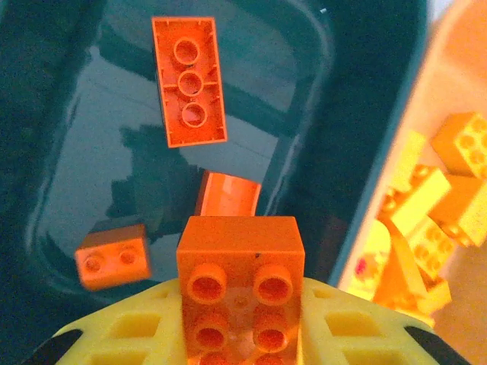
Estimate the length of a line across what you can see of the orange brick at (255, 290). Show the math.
Real span ≈ 3.1 cm
Edge pixels: (181, 290), (300, 290)
Apparent span = 300 - 181 = 119 px
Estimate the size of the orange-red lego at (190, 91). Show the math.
Real span ≈ 6.3 cm
Edge pixels: (182, 17), (196, 143)
Apparent span = √((196 - 182)² + (143 - 17)²) = 127 px
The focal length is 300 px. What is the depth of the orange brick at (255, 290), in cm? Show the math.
Depth = focal length × real span / apparent span = 300 × 3.1 / 119 = 7.8 cm
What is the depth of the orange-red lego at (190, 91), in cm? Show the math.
Depth = focal length × real span / apparent span = 300 × 6.3 / 127 = 14.9 cm
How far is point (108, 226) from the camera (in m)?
0.174
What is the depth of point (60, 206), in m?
0.165
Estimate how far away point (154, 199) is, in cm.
17.9
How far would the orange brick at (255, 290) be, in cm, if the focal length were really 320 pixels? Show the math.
Depth = focal length × real span / apparent span = 320 × 3.1 / 119 = 8.3 cm
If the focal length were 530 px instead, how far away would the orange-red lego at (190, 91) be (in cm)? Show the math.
Depth = focal length × real span / apparent span = 530 × 6.3 / 127 = 26.3 cm
